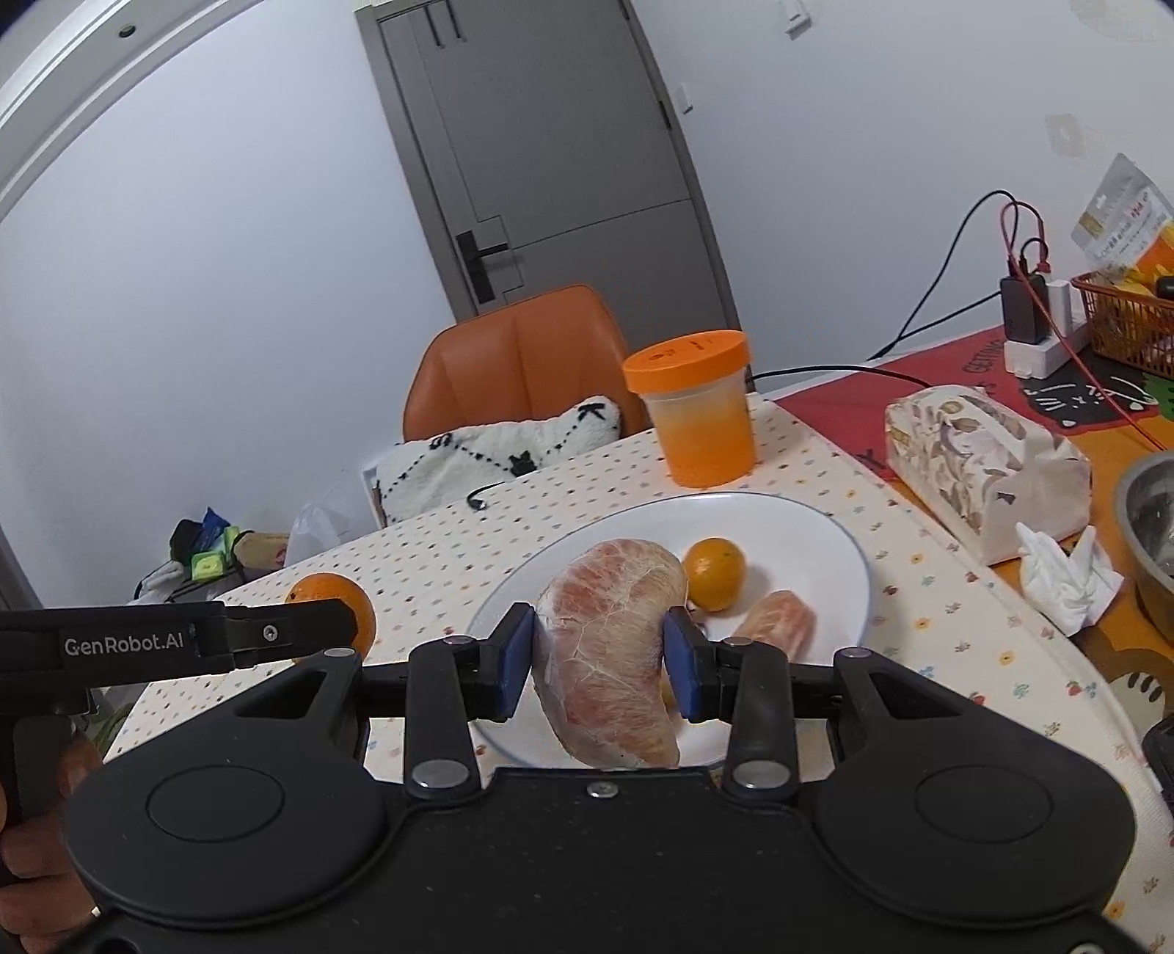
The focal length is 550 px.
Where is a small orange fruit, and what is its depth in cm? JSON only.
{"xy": [715, 564], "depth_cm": 27.7}
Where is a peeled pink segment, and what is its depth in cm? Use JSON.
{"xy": [596, 637], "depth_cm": 12.1}
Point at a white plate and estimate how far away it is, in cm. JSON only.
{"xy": [797, 548], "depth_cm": 28.5}
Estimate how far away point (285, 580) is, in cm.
54.7
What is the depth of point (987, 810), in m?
0.04
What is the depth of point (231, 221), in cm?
138.7
